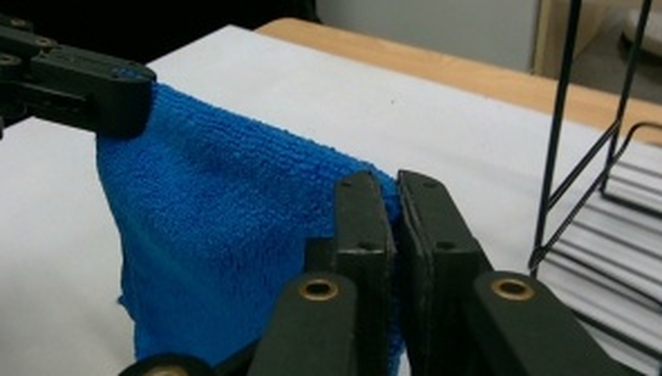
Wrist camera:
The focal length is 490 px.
[request] camera to the spot at pixel (363, 115) distance pls
Answer in cm.
[reply] 46.5
[request] Tell me the distance between the camera and the blue cloth seen at (213, 222). Answer in cm.
[reply] 15.8
